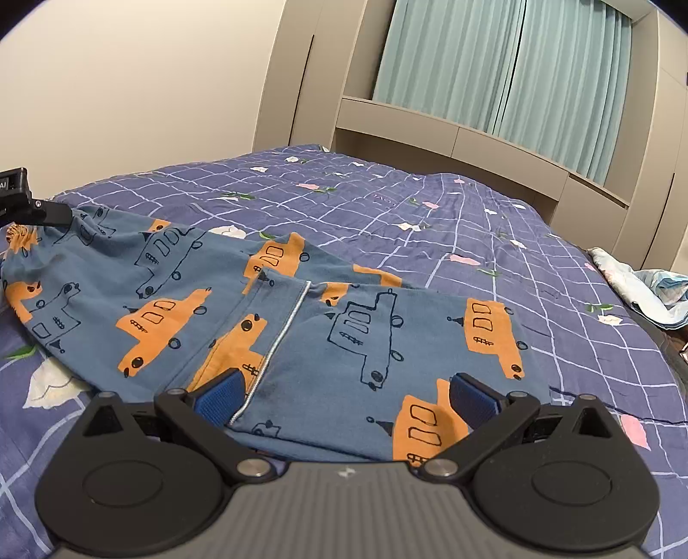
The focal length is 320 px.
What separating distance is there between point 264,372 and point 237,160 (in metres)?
0.767

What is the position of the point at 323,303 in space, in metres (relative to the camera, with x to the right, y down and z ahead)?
(-0.017, 0.004, 0.218)

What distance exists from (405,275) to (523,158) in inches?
64.42

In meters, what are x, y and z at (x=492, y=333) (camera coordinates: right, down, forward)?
(0.107, 0.026, 0.220)

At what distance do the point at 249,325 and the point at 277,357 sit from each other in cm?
3.5

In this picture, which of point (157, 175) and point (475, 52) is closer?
point (157, 175)

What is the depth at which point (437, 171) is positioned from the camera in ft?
5.690

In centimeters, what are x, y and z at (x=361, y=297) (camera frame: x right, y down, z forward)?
(1.0, 0.0, 23.4)

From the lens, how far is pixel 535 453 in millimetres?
54

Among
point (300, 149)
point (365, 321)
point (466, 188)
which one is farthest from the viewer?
point (300, 149)

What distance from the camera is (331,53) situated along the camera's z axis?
4.882 ft

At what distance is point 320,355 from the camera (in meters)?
0.169

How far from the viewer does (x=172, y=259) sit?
24.7cm

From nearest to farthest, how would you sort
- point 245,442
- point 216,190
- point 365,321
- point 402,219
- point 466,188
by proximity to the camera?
point 245,442, point 365,321, point 216,190, point 402,219, point 466,188

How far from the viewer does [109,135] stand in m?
0.925

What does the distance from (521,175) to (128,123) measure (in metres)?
1.983

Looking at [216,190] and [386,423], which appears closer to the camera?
[386,423]

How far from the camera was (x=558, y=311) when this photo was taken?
33.1cm

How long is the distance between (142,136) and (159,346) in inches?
57.39

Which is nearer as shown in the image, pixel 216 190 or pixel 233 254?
pixel 233 254

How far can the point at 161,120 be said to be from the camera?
1.149 meters

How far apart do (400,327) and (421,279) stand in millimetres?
99

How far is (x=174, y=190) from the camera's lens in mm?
433
